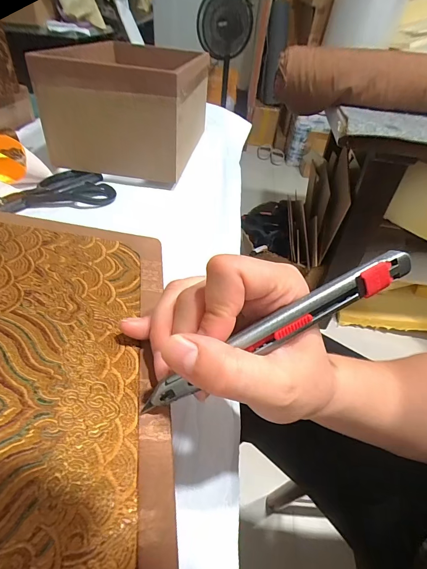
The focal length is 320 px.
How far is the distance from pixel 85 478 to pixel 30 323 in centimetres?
8.0

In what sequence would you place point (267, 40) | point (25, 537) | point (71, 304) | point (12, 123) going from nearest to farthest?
point (25, 537)
point (71, 304)
point (12, 123)
point (267, 40)

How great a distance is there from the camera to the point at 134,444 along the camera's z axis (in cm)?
13.6

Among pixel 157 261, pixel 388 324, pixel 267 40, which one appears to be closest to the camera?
pixel 157 261

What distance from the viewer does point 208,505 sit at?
0.676ft

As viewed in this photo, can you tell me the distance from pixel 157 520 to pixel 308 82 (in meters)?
0.91

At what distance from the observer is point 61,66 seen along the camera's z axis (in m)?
0.36

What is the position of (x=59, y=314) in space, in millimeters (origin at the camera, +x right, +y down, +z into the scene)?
(-81, 16, 171)

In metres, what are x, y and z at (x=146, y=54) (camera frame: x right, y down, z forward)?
(-0.115, -0.398, 0.559)

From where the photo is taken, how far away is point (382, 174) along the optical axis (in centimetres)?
82.9

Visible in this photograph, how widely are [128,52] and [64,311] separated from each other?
0.58m

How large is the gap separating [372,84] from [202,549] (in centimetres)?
89.7

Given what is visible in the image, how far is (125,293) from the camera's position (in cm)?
19.5

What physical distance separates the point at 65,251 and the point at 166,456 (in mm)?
136

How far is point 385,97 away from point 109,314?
869 mm

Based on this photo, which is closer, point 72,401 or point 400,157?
point 72,401

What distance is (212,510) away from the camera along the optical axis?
0.679ft

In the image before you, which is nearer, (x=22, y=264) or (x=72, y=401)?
(x=72, y=401)

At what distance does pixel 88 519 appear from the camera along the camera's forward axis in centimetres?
11.5

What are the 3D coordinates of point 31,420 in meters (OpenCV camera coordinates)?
(-0.074, 0.055, 0.131)

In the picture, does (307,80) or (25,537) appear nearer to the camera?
(25,537)

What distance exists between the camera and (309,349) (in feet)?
0.53

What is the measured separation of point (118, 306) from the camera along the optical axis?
18.6 cm
